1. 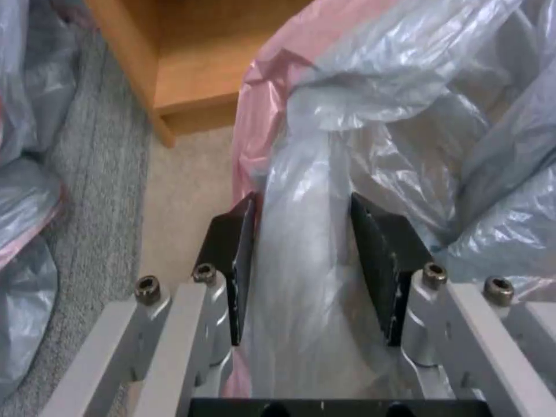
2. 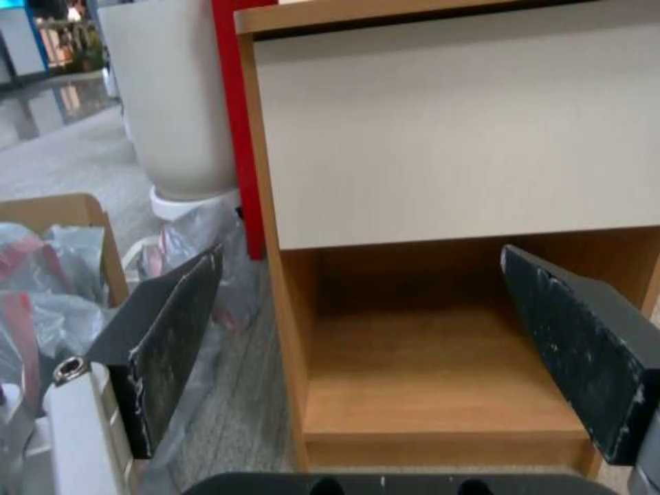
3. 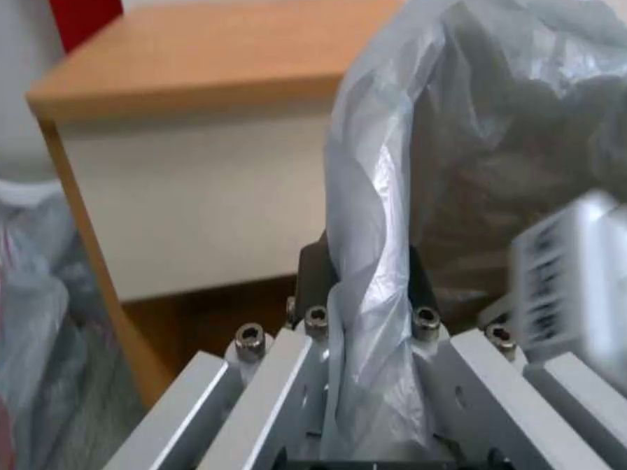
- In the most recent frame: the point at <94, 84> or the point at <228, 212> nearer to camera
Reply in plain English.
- The point at <94, 84> is nearer the lens.
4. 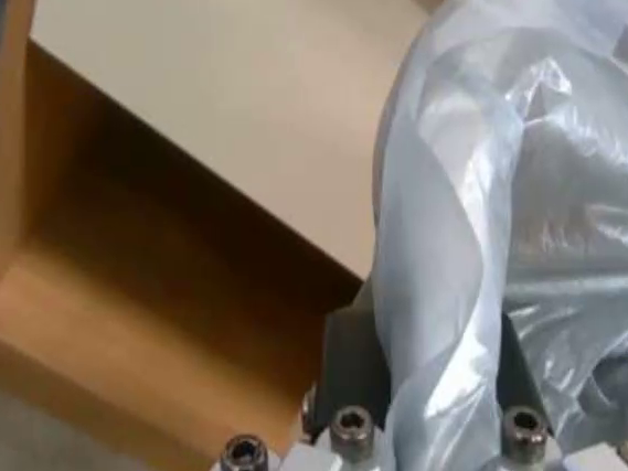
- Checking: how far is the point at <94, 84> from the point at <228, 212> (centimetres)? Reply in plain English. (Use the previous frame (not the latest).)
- Just about 12.6 centimetres.
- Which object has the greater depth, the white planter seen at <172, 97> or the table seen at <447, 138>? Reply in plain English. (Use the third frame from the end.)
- Probably the white planter.
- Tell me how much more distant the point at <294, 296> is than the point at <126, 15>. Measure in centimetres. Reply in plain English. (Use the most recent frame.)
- 35.1 centimetres more distance.
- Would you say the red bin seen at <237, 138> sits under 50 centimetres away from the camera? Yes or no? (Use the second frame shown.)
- no
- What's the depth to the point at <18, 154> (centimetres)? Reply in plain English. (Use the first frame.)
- 34.9 centimetres.
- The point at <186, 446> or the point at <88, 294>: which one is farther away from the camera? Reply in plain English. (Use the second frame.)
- the point at <88, 294>
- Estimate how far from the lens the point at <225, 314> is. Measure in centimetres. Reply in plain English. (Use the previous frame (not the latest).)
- I'd say 62.8 centimetres.
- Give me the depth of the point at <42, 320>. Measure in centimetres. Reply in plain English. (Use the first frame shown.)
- Approximately 37.1 centimetres.
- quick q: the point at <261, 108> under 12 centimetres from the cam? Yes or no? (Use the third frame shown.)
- no
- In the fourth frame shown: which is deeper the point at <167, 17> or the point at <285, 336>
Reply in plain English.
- It's the point at <285, 336>.
